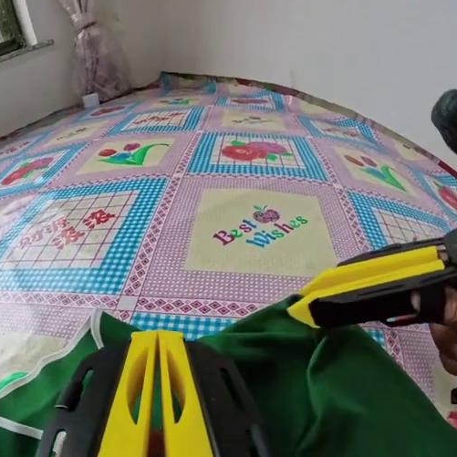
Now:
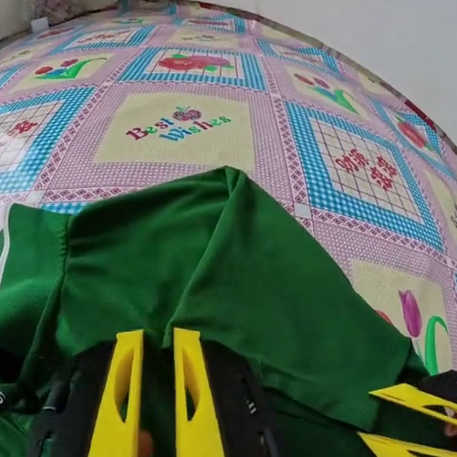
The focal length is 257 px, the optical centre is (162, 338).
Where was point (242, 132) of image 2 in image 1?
[320, 234]
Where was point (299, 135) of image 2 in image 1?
[369, 231]
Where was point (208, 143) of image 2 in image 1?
[294, 250]
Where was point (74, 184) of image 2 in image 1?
[168, 293]
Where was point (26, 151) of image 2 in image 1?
[109, 248]
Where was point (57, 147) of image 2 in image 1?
[143, 247]
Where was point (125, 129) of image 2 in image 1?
[210, 231]
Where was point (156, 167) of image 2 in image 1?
[251, 279]
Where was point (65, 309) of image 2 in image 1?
hidden
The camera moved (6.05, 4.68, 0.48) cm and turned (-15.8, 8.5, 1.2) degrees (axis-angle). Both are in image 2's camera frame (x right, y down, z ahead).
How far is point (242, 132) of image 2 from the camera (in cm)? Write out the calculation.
In image 1: (320, 234)
Lens distortion: too large to triangulate
Depth by eye ~ 25.3 cm
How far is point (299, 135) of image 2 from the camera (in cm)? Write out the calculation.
In image 1: (369, 231)
Lens distortion: too large to triangulate
Depth by eye ~ 25.7 cm
